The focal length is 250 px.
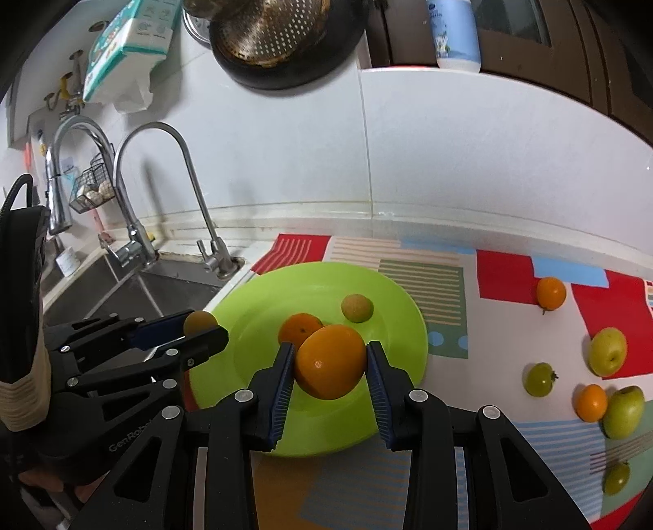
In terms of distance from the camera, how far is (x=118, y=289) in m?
0.424

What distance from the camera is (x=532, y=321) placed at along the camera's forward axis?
207 millimetres

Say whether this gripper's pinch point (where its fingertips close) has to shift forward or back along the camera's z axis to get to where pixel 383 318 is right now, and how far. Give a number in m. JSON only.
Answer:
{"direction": "forward", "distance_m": 0.106}

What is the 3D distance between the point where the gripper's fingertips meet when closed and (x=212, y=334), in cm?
8.1

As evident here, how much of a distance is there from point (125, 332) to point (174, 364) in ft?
0.206

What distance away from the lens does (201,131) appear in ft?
1.126

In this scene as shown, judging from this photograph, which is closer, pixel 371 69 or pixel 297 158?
pixel 371 69

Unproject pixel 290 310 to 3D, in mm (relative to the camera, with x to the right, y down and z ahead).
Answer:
(-43, 33, 268)

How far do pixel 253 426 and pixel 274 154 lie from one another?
1.201 feet

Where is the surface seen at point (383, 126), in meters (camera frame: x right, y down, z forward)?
(0.067, -0.192, 0.268)

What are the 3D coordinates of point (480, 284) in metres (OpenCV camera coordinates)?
(0.180, 0.005, 0.263)

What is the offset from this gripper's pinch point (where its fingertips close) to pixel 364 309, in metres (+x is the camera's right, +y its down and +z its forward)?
(0.031, -0.009, 0.106)

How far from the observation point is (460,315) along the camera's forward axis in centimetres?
23.5

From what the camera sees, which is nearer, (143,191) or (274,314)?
(274,314)

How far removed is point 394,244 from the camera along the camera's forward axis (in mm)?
335

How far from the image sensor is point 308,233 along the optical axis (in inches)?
15.38

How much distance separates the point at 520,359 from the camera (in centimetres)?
17.7

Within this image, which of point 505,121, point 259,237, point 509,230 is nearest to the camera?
point 505,121

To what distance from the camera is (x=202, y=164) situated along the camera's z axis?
1.275ft

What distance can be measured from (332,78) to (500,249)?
0.319m

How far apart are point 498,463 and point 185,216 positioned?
0.603 m

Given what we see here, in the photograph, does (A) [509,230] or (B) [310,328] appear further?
(A) [509,230]

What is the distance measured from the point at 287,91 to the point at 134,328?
33.0 centimetres

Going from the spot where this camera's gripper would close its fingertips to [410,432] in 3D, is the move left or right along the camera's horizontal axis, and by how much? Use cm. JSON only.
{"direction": "right", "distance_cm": 2.3}

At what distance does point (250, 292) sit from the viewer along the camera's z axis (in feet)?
0.932

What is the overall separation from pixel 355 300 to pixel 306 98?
0.269 m

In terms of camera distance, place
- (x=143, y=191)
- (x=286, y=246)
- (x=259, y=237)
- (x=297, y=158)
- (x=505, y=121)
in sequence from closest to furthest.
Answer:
1. (x=505, y=121)
2. (x=297, y=158)
3. (x=286, y=246)
4. (x=259, y=237)
5. (x=143, y=191)
